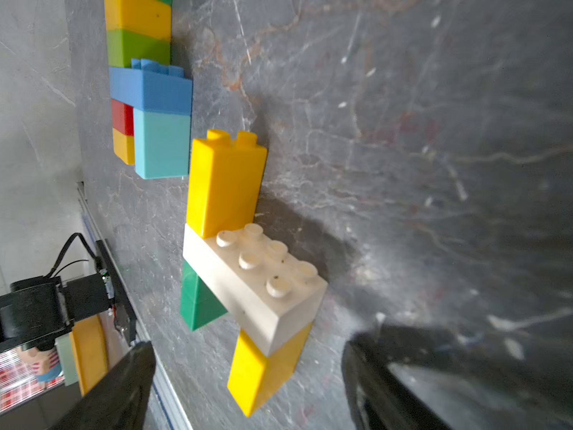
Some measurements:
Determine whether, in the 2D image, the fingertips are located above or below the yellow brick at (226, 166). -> The fingertips appear below the yellow brick at (226, 166) in the 2D image.
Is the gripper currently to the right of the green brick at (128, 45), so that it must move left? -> yes
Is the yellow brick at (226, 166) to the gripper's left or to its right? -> Should be left.
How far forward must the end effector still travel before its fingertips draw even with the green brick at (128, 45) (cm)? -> Estimated 11.1 centimetres.
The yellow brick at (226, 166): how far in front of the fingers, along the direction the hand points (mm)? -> Something like 38 millimetres.
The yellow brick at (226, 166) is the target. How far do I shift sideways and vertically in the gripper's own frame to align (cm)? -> It's 1.1 centimetres to the left and 5.9 centimetres up.
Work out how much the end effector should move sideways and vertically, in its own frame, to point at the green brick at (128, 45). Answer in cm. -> To center the green brick at (128, 45) on the tool axis, the gripper moves 7.6 centimetres to the left and 10.9 centimetres up.
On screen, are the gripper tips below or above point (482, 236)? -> In the picture, the gripper tips are below point (482, 236).
